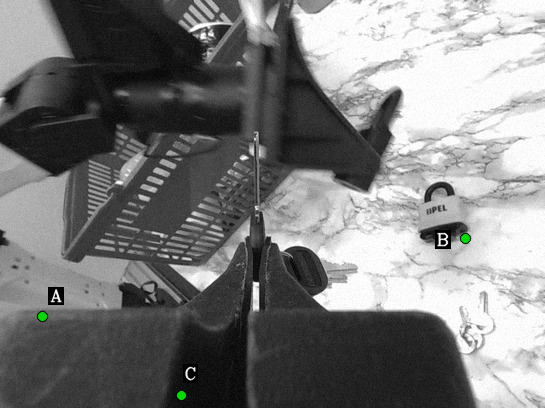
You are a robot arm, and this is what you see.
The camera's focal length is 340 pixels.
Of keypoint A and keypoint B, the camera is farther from keypoint B.
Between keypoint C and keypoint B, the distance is 15 inches.
